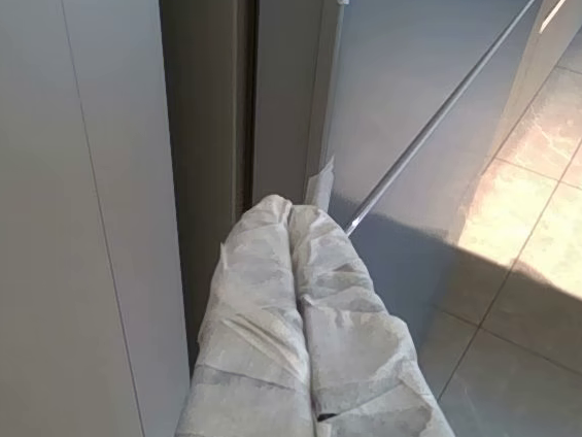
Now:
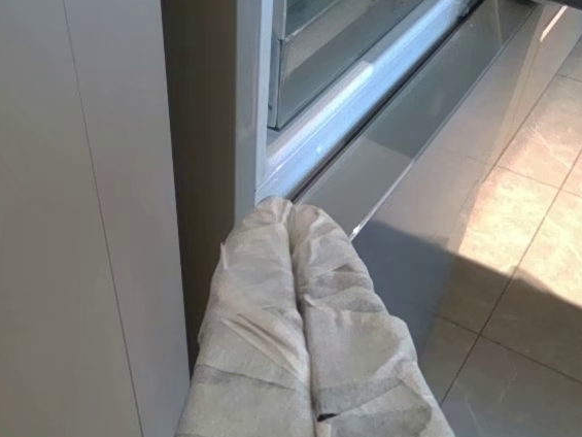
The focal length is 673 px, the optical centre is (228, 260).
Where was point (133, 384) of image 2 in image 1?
[132, 378]
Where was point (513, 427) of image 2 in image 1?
[512, 419]
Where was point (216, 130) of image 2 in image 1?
[214, 123]
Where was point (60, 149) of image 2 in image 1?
[56, 143]
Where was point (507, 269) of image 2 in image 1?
[506, 261]
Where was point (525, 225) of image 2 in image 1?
[525, 217]
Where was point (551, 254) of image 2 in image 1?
[551, 246]
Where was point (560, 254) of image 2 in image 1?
[560, 246]
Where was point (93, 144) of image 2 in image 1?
[89, 138]
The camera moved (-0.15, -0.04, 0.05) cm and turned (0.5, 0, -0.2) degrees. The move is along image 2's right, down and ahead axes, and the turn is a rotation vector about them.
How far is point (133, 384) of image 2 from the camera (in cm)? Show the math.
Match in image 1: (132, 378)
Lens distortion: small
Without the rotation = (132, 378) rotated by (-0.5, 0, 0.2) degrees = (131, 384)
Disparity in x = 131 - 133 = -2 px, too small to triangulate
Depth by eye ~ 52.1 cm
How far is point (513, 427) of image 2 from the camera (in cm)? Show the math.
Match in image 1: (512, 419)
Lens distortion: small
Without the rotation = (512, 419) rotated by (-0.5, 0, 0.2) degrees = (512, 426)
Disparity in x = 512 - 513 = -1 px, too small to triangulate
Depth by eye ~ 124.1 cm
